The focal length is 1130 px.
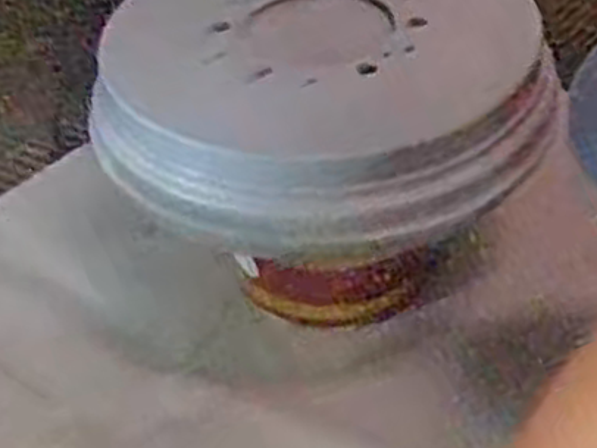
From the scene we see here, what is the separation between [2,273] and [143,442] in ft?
0.654

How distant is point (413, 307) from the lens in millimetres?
821

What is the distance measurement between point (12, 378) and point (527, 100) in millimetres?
393

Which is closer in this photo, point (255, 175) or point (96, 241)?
point (255, 175)

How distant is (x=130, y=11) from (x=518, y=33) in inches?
10.92

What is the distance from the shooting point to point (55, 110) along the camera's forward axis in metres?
1.024

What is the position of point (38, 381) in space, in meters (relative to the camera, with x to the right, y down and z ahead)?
(-0.177, 0.107, 0.786)

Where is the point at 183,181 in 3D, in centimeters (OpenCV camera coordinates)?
(-7.1, -2.6, 69.8)

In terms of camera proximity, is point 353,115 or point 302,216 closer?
point 302,216

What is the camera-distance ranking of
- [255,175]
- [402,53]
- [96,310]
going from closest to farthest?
[255,175], [402,53], [96,310]

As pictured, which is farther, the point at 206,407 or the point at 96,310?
the point at 96,310

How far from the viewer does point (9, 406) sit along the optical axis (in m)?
0.759

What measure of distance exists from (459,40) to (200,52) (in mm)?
177

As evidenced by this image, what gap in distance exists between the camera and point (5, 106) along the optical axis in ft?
3.325

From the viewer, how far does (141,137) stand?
71.3 cm

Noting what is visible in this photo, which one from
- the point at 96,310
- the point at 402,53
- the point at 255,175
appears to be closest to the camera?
the point at 255,175

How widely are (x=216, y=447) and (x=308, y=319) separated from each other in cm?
13.5

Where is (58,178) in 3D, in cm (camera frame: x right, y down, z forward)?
(-21.1, -4.0, 99.8)

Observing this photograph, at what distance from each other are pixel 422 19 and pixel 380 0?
3.6 cm

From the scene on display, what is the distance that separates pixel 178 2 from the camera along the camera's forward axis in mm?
790

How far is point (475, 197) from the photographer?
699 millimetres

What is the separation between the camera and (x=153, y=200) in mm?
712

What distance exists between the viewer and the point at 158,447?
2.414 ft
